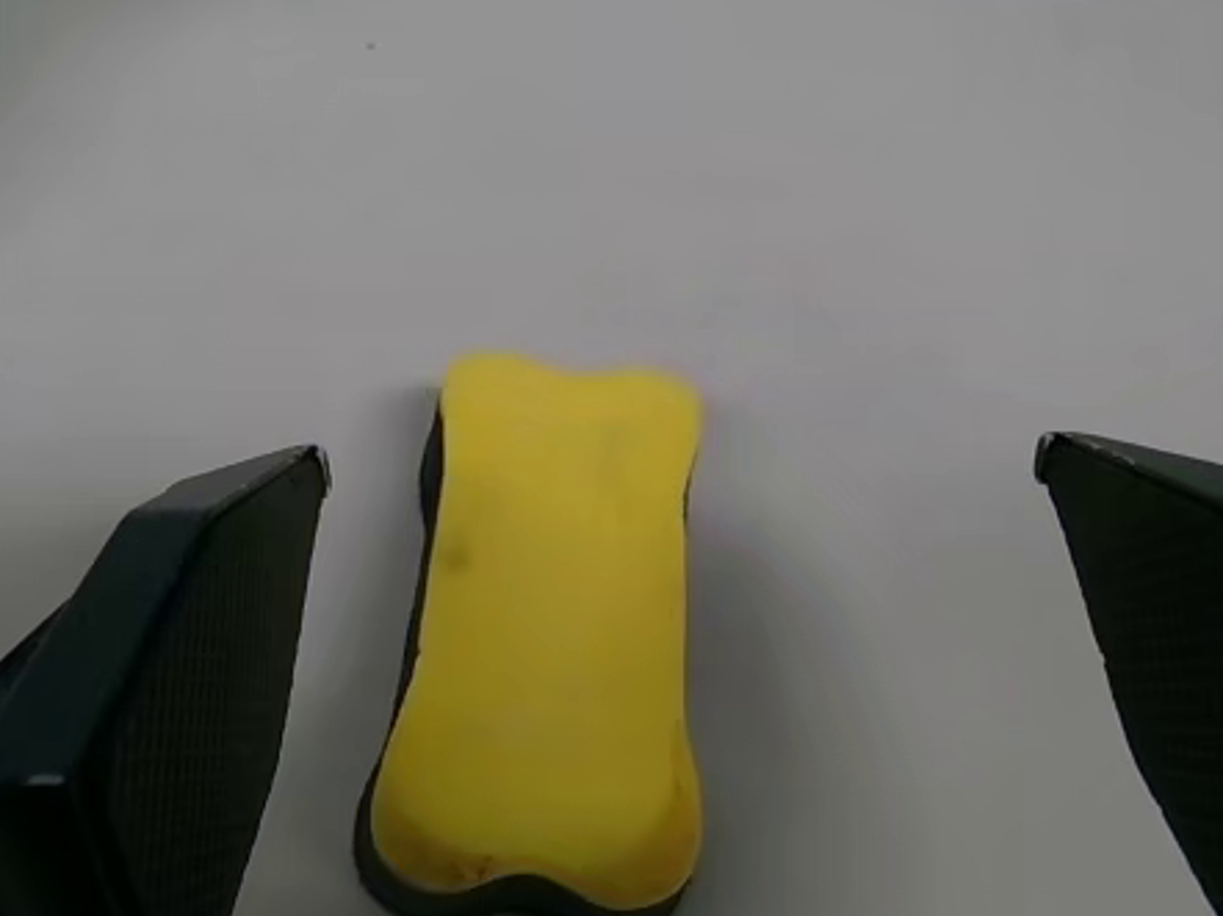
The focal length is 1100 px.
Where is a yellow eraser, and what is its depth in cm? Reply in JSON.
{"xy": [540, 635], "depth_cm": 12.0}
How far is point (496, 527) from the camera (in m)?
0.128
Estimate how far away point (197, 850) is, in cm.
7.1
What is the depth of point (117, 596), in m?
0.069
